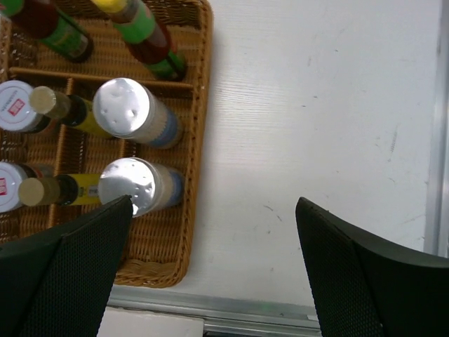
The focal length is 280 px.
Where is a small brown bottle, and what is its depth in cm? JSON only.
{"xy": [69, 109], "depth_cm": 29.2}
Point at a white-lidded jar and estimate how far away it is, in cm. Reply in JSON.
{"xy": [155, 185], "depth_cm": 26.4}
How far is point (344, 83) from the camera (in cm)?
41.0
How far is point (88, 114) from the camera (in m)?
0.323
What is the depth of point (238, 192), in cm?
41.6
